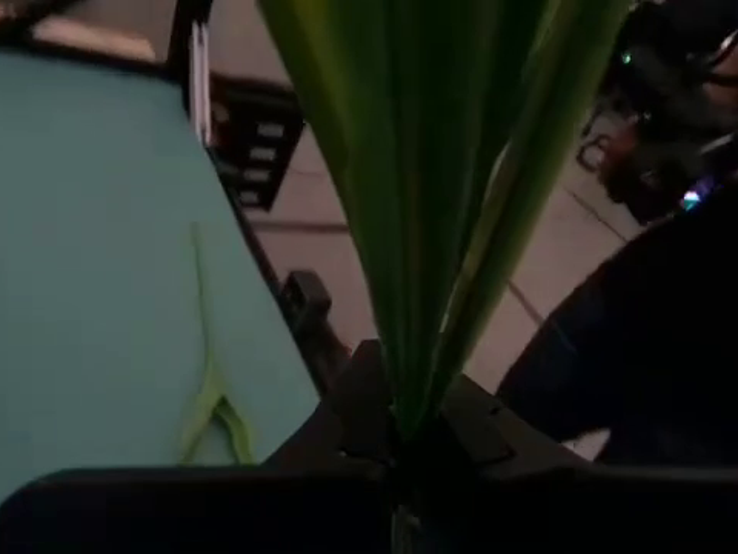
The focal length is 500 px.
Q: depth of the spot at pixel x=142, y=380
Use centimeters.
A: 36.6cm
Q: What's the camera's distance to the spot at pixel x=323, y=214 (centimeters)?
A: 231.8cm
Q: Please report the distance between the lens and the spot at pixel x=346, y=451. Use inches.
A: 2.4in
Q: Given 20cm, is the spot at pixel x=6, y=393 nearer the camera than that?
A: Nope
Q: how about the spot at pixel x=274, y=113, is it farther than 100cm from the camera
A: Nope
